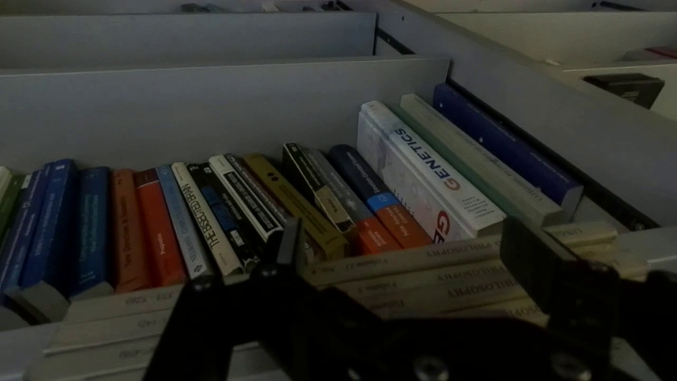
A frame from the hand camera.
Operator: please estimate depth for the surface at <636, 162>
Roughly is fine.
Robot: The depth is 0.30 meters.
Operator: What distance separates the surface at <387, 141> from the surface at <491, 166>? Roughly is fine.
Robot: Looks like 0.14 meters.
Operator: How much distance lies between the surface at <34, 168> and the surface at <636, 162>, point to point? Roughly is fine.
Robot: Just about 0.68 meters.
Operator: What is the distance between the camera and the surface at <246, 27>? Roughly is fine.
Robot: Around 0.76 meters.
